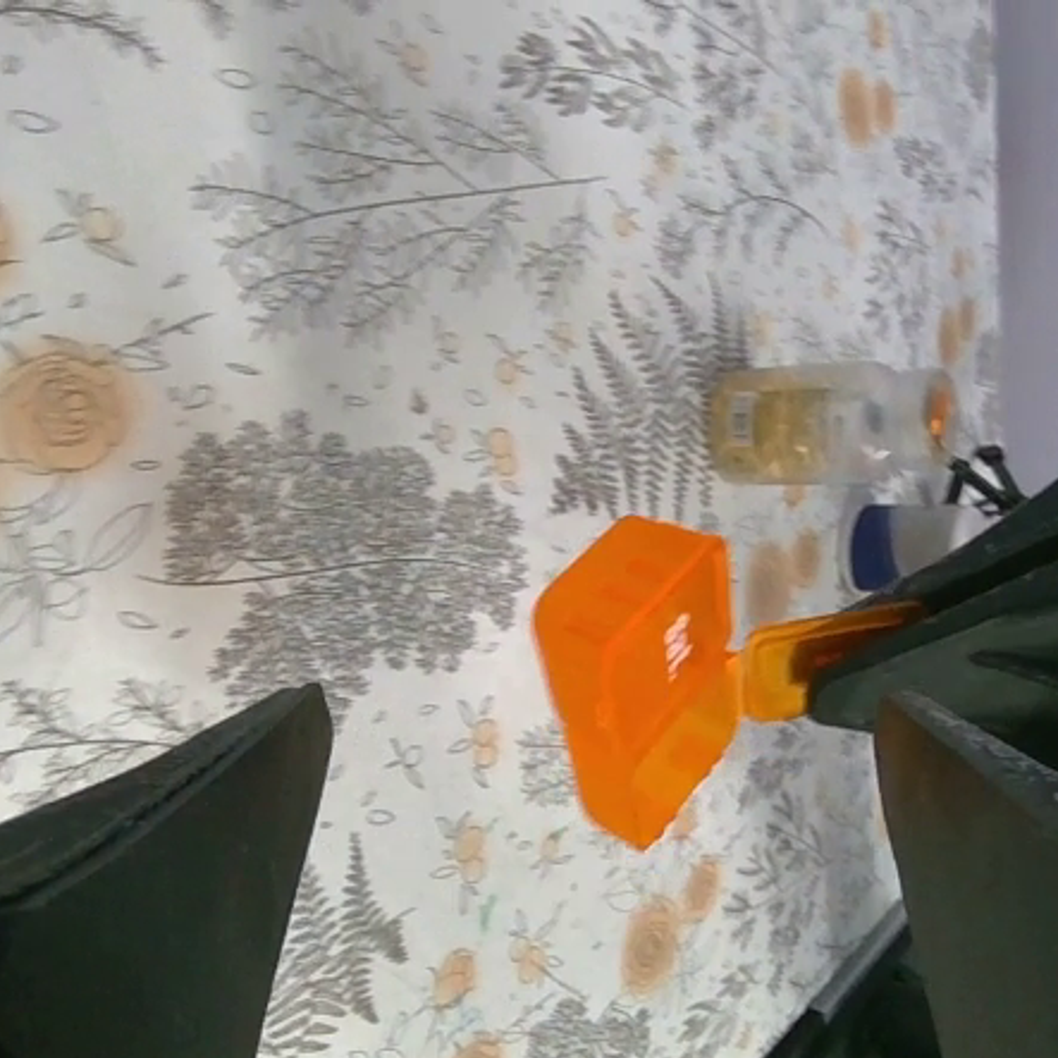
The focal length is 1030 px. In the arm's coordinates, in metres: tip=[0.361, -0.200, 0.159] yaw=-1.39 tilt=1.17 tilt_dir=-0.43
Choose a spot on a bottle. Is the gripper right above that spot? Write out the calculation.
Bottle: pixel (834, 423)
Where the gripper would land: (93, 655)
Gap right in the picture ≈ 0.265 m
Gap up in the picture ≈ 0.078 m
Picture right, in the arm's axes = (cos(yaw), sin(yaw)) = (cos(-1.39), sin(-1.39)) = (0.180, -0.984)
Picture up, in the arm's axes = (-sin(yaw), cos(yaw)) = (0.984, 0.180)
Move = gap right × picture right + gap up × picture up = 0.265 × (0.180, -0.984) + 0.078 × (0.984, 0.180) = (0.124, -0.247) m
New position = tip + move = (0.361, -0.200) + (0.124, -0.247) = (0.485, -0.447) m
Distance to move = √(0.124² + (-0.247)²) = 0.276 m
Lined up (within 0.02 m)? 0.276 ≥ 0.02, so no
